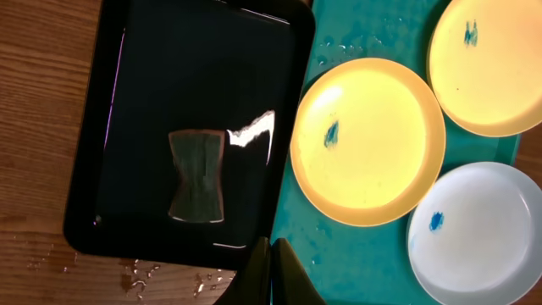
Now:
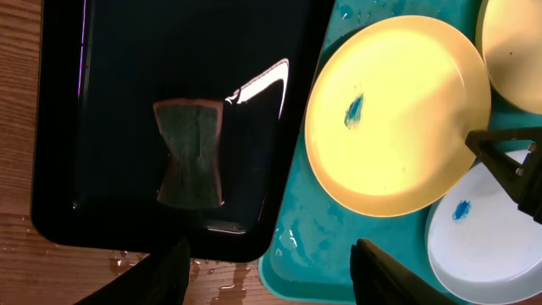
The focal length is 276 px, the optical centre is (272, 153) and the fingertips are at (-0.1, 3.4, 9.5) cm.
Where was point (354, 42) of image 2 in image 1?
[328, 79]
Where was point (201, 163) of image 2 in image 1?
[206, 181]
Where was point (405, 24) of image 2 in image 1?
[368, 66]
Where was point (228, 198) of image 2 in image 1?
[228, 215]
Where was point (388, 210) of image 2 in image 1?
[368, 221]
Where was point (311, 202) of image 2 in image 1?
[302, 218]
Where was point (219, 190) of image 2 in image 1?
[221, 206]
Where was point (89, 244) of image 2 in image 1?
[109, 254]
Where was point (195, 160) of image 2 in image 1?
[202, 179]
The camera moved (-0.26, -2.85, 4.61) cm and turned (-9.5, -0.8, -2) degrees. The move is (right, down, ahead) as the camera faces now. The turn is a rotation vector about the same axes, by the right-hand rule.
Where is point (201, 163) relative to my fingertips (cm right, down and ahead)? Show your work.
In image 1: (206, 181)
Lens distortion: small
Without the rotation = (206, 181) rotated by (9.5, 0.8, 2) degrees = (210, 133)
Disparity in y = 133 − 163 = -30 px
Pixels from centre = 133 − 153 = -20 px
Depth = (focal length × move down − pixels from centre × move ahead) / disparity = (276 × (-2.85) − (-20) × 4.61) / (-30) = (-786.6 − (-92.2)) / (-30) = -694.4 / (-30) = 23.1 cm
Right of the camera = (x − centre x) × depth / focal length = (201 − 272) × 23.1 / 276 = -5.9 cm
Down from the camera = (y − centre y) × depth / focal length = (163 − 153) × 23.1 / 276 = 0.8 cm
From the fingertips = (right, down, depth) − fingertips = (-5.9, 0.8, 23.1) − (-0.1, 3.4, 9.5) = (-5.8, -2.6, 13.6) cm
Is that point where the fingertips would close? no
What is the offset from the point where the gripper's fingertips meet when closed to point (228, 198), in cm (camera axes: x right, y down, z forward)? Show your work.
In image 1: (228, 215)
Lens distortion: small
Without the rotation = (228, 215) rotated by (9.5, 0.8, 2) degrees = (232, 167)
Disparity in y = 167 − 198 = -31 px
Pixels from centre = 167 − 153 = 14 px
Depth = (focal length × move down − pixels from centre × move ahead) / disparity = (276 × (-2.85) − 14 × 4.61) / (-31) = (-786.6 − 64.54) / (-31) = -851.14 / (-31) = 27.5 cm
Right of the camera = (x − centre x) × depth / focal length = (228 − 272) × 27.5 / 276 = -4.4 cm
Down from the camera = (y − centre y) × depth / focal length = (198 − 153) × 27.5 / 276 = 4.5 cm
From the fingertips = (right, down, depth) − fingertips = (-4.4, 4.5, 27.5) − (-0.1, 3.4, 9.5) = (-4.3, 1.1, 18.0) cm
Is that point where the fingertips would close? no
